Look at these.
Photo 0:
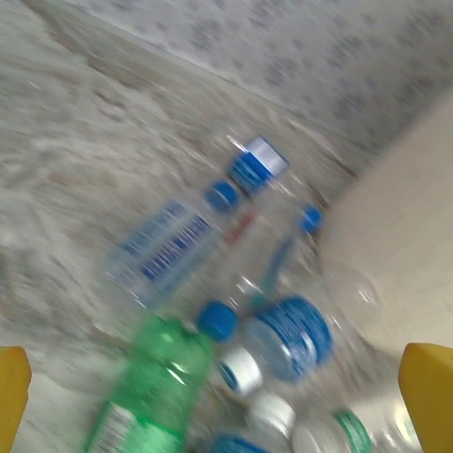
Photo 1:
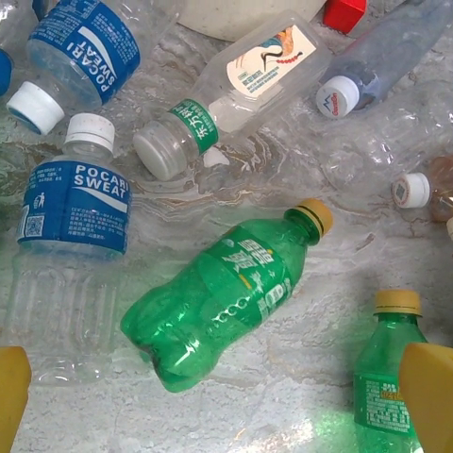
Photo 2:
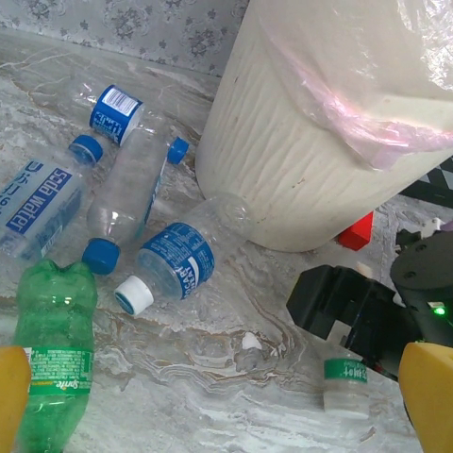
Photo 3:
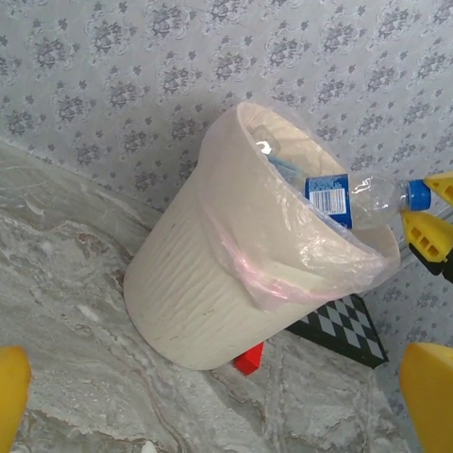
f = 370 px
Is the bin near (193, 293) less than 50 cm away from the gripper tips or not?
yes
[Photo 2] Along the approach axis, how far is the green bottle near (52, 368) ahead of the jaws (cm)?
12
